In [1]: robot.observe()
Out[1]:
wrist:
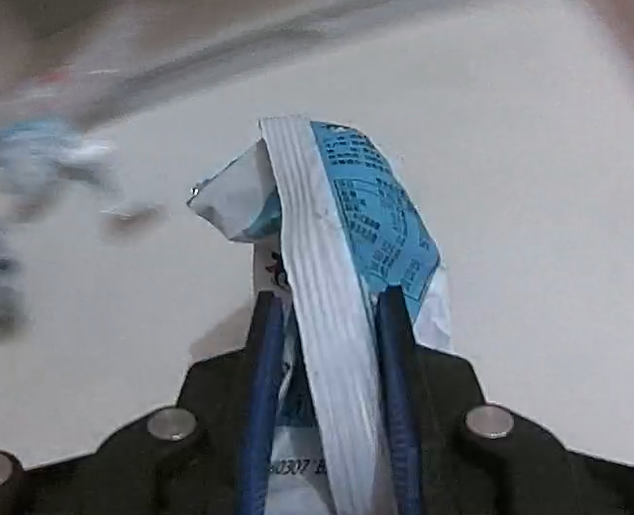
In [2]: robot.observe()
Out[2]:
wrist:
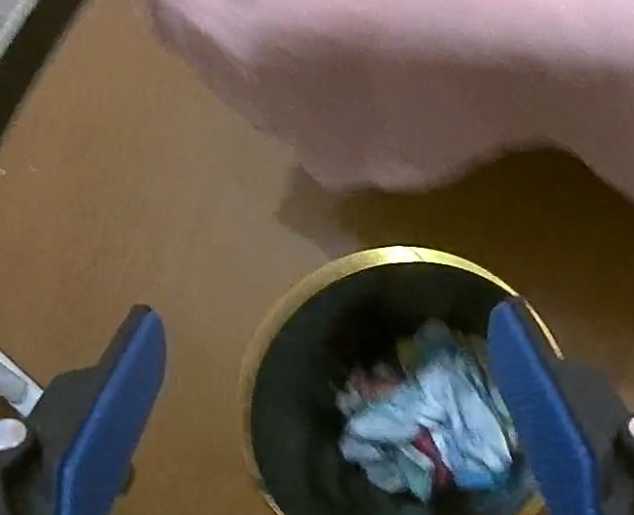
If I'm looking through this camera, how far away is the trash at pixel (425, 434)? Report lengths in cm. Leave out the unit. 57.6
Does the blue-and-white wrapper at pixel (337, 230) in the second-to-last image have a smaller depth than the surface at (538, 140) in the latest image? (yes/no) Yes
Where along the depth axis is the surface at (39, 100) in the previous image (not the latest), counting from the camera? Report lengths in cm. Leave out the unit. 40.2
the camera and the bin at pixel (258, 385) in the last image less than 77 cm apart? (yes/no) Yes
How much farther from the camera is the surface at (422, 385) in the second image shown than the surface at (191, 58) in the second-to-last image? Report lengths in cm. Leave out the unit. 17.2
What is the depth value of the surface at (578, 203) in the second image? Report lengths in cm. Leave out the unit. 63.7
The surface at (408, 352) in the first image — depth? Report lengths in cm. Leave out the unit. 10.3
